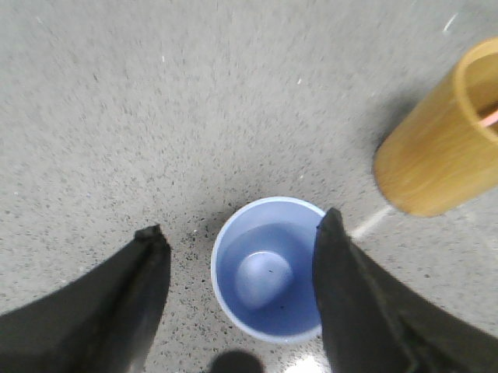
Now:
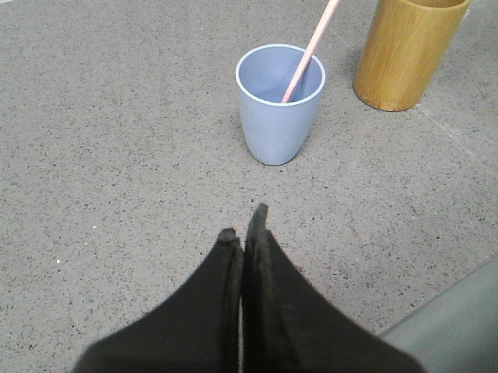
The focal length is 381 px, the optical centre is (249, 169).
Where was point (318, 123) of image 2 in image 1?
hidden
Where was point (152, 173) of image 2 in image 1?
hidden
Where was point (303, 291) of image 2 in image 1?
on the gripper
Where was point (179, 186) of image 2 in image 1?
hidden
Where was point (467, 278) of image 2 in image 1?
out of view
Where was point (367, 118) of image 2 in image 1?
[393, 228]
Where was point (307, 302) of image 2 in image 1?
on the gripper
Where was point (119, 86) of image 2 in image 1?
[45, 168]
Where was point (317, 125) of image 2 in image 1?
hidden
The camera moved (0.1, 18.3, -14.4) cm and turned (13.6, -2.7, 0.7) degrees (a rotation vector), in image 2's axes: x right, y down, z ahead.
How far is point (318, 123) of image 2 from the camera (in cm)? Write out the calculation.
In image 1: hidden, so can't triangulate
Estimated depth ~ 43.9 cm
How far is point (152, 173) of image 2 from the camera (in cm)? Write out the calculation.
In image 1: hidden, so can't triangulate
Estimated depth ~ 39.8 cm
